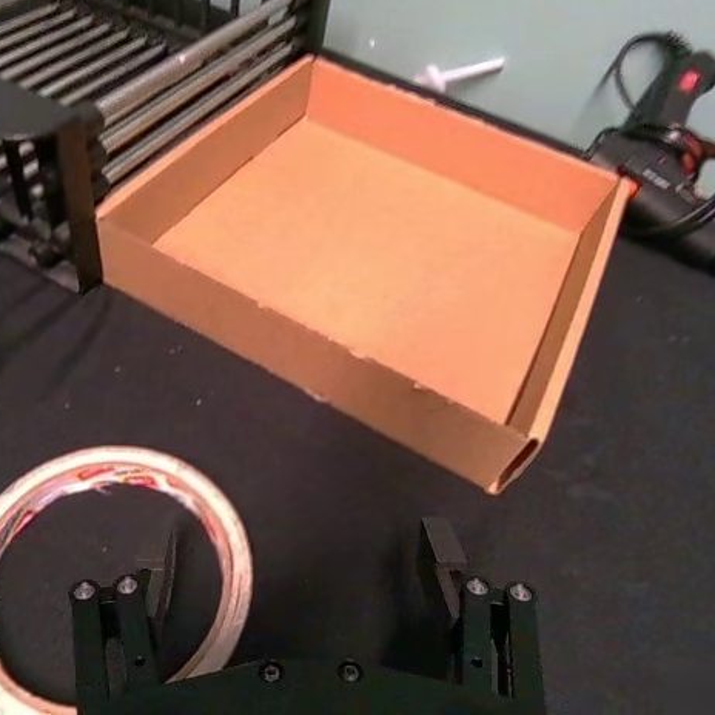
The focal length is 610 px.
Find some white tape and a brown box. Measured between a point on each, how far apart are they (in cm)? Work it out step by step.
White tape: at (90, 469), depth ≈ 21.9 cm
Brown box: at (390, 251), depth ≈ 32.3 cm
Gap in the image plane ≈ 16.0 cm
Depth gap = 32.3 - 21.9 = 10.4 cm
Distance = √(gap in the image plane² + depth gap²) = √(16.0² + 10.4²) = 19.1 cm
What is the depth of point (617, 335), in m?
0.302
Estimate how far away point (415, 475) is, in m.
0.239
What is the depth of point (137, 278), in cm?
26.9
